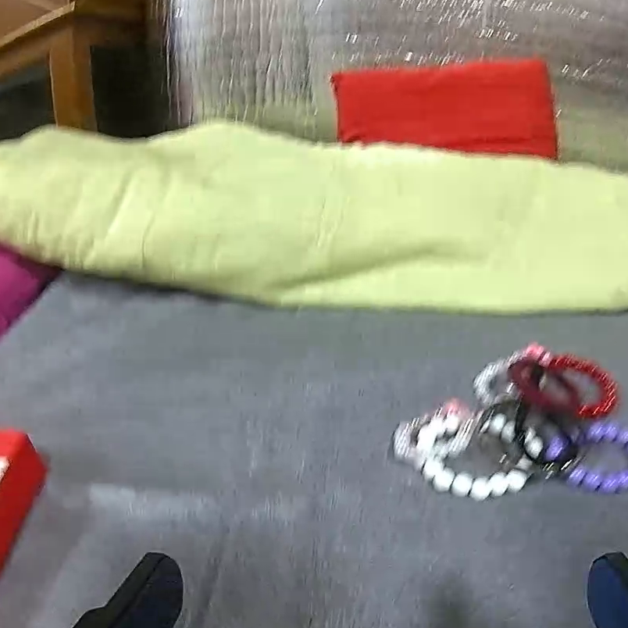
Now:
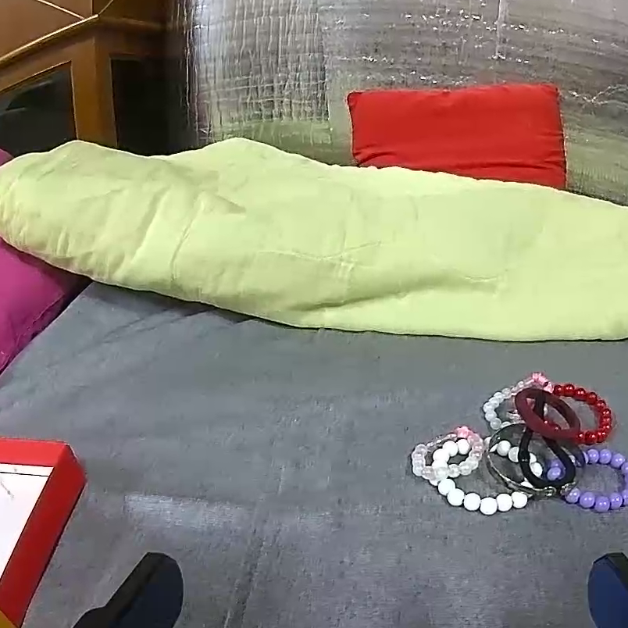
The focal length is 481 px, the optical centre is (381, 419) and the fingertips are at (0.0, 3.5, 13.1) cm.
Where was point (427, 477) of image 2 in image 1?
[411, 459]
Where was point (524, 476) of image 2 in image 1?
[520, 455]
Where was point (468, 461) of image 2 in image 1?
[457, 440]
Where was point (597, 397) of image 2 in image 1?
[599, 369]
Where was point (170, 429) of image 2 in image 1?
[139, 416]
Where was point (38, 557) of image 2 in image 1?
out of view
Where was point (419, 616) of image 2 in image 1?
[402, 616]
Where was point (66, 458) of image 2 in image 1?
[25, 448]
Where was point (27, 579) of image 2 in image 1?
out of view
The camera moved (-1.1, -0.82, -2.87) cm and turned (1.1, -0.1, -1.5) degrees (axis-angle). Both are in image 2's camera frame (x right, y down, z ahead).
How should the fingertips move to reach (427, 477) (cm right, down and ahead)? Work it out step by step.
Match in image 1: (411, 459)
Lens distortion: small
Without the rotation = (411, 459) rotated by (-1.1, 0.1, 1.5) degrees = (411, 469)
Shift in x = 411 - 427 = -16 px
Pixels from centre = 411 - 381 = 30 px
Depth = (focal length * move right - pixels from centre * move ahead) / shift = (481 * (-1.1) - 30 * (-2.87)) / (-16) = (-529.1 - (-86.1)) / (-16) = -443 / (-16) = 27.7 cm
Right of the camera = (x - centre x) * depth / focal length = (427 - 381) * 27.7 / 481 = 2.6 cm
Down from the camera = (y - centre y) * depth / focal length = (477 - 419) * 27.7 / 481 = 3.3 cm
Offset = (right, down, depth) - fingertips = (2.6, 3.3, 27.7) - (0.0, 3.5, 13.1) = (2.6, -0.2, 14.6) cm
Would the fingertips close on that exact spot? no
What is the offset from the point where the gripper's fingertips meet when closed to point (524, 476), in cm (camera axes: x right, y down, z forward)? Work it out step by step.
Match in image 1: (520, 455)
Lens distortion: small
Without the rotation = (520, 455) rotated by (-1.1, 0.1, 1.5) degrees = (520, 468)
Shift in y = 468 - 476 = -8 px, too small to triangulate
Depth ≈ 26.9 cm
Right of the camera ≈ 8.3 cm
Down from the camera ≈ 3.3 cm
Offset = (right, down, depth) - fingertips = (8.3, 3.3, 26.9) - (0.0, 3.5, 13.1) = (8.3, -0.2, 13.8) cm
Would the fingertips close on that exact spot? no
